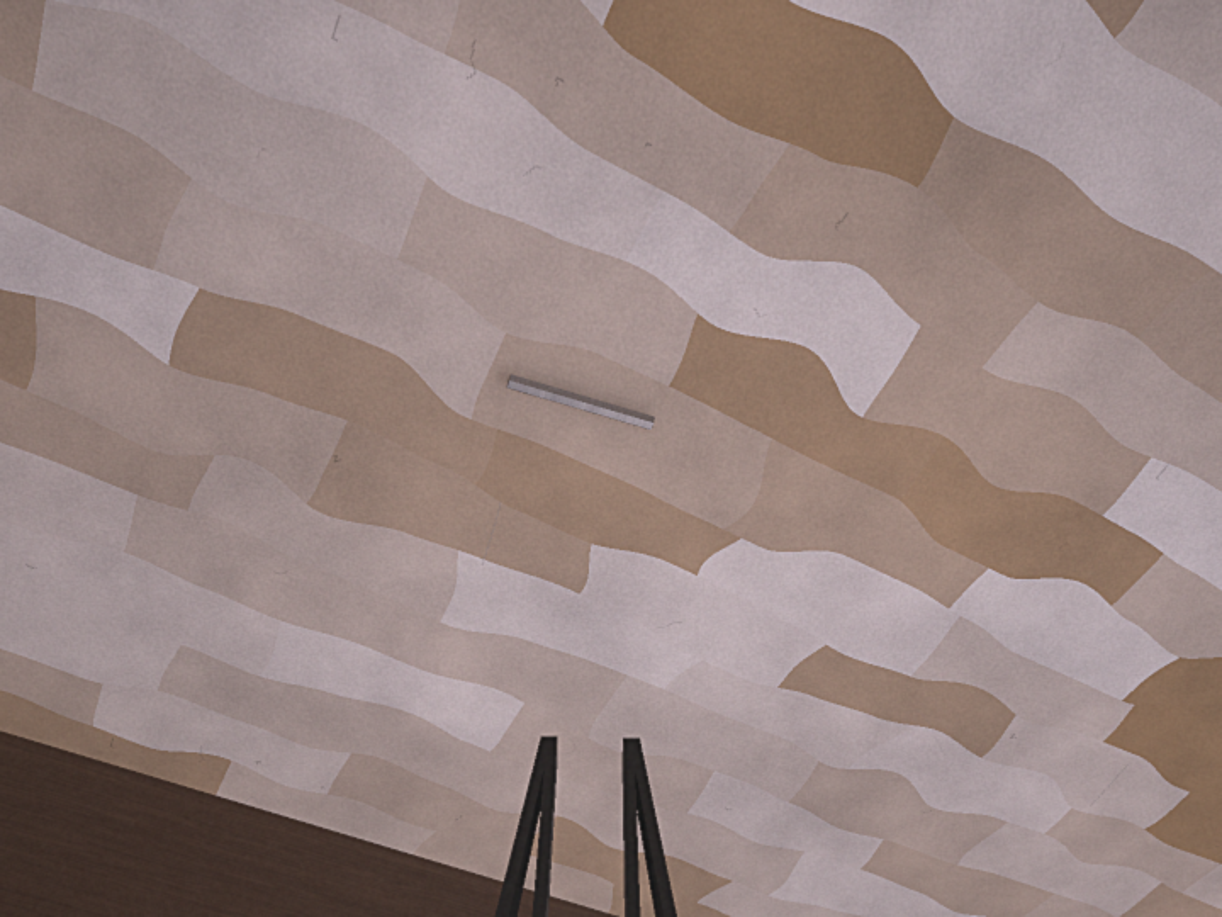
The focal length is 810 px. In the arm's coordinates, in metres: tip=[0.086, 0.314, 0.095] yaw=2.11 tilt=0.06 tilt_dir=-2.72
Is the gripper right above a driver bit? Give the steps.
Driver bit: at (581, 401)
Where the gripper would land: (593, 440)
Offset right in the picture ≈ -0.004 m
Offset up in the picture ≈ 0.013 m
Picture right, in the arm's axes = (cos(yaw), sin(yaw)) = (cos(2.11), sin(2.11)) = (-0.513, 0.858)
Picture up, in the arm's axes = (-sin(yaw), cos(yaw)) = (-0.858, -0.513)
Move = offset right * picture right + offset up * picture up = -0.004 * (-0.513, 0.858) + 0.013 * (-0.858, -0.513) = (-0.009, -0.010) m
New position = tip + move = (0.086, 0.314) + (-0.009, -0.010) = (0.077, 0.304) m
Length of the move = sqrt((-0.009)^2 + (-0.010)^2) = 0.013 m
Lined up (within 0.02 m)? 0.013 < 0.02, so yes
